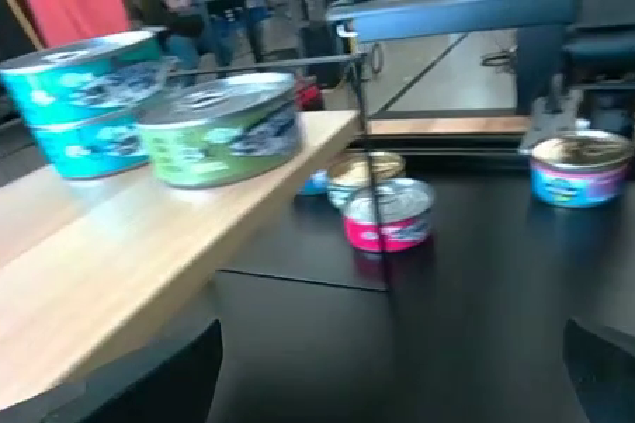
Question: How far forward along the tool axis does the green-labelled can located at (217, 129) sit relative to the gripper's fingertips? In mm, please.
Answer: 123 millimeters

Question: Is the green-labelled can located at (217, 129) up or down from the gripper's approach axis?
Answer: up

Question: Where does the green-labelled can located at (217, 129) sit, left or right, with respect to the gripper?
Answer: left

